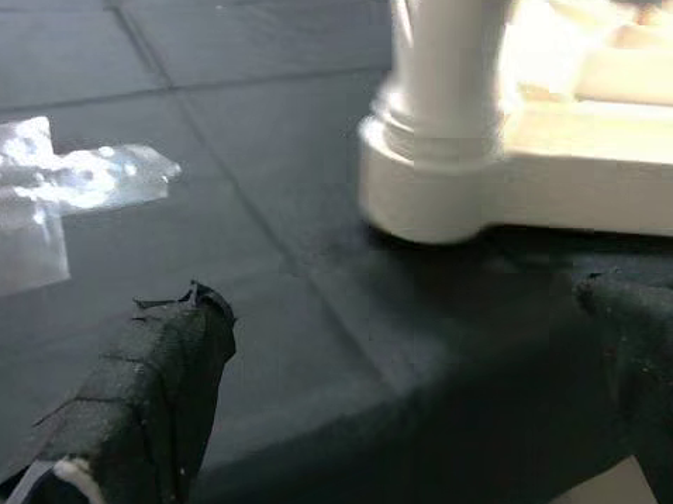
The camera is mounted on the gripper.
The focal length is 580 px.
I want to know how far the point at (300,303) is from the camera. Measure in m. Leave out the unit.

0.224

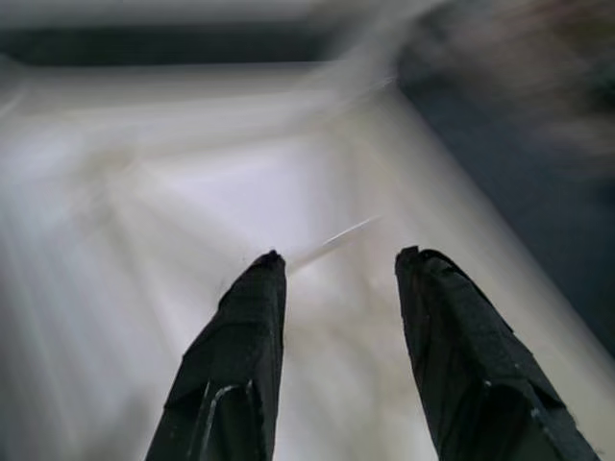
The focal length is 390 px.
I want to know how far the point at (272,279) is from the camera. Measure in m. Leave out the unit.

0.087

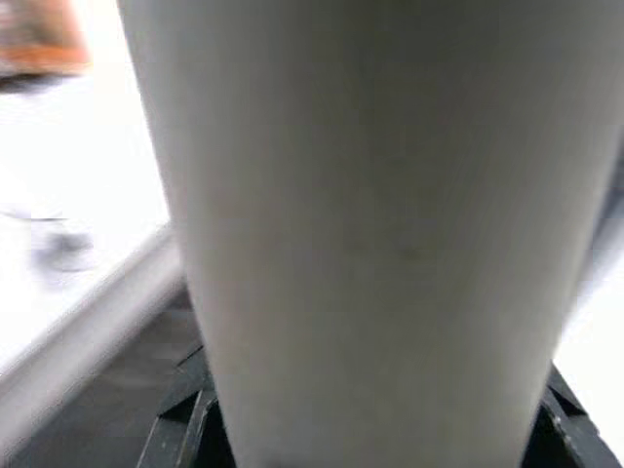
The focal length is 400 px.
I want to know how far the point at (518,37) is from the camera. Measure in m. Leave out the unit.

0.032

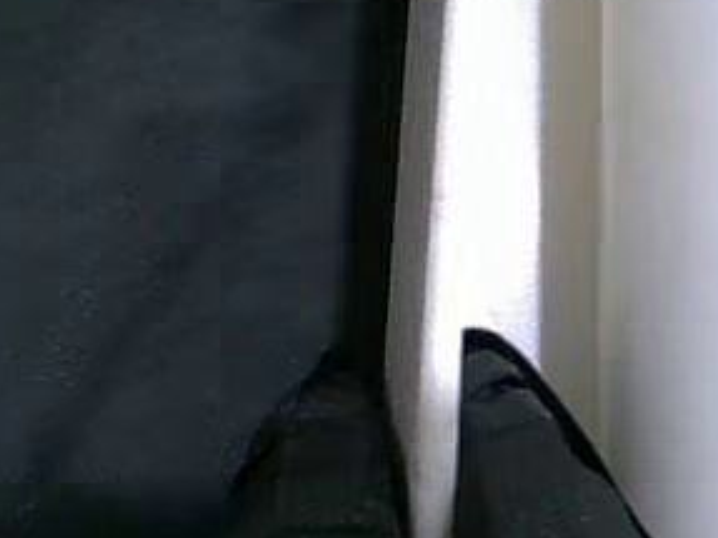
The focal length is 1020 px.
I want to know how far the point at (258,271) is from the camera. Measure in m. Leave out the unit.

0.103

